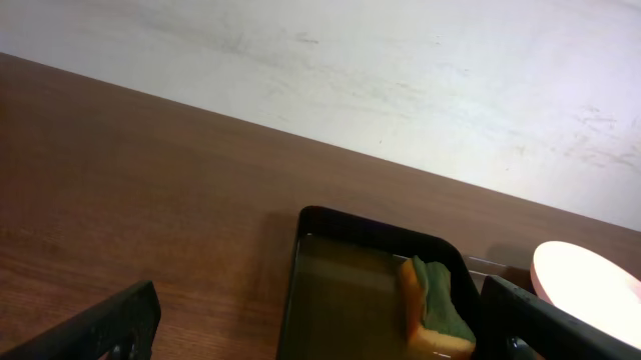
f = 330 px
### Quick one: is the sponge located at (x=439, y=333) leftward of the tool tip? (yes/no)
No

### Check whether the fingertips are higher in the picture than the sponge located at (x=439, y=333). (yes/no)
Yes

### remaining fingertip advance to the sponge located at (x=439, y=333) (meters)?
0.125

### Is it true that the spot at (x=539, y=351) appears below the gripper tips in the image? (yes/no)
Yes

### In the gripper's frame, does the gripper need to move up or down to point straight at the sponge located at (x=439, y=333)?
down

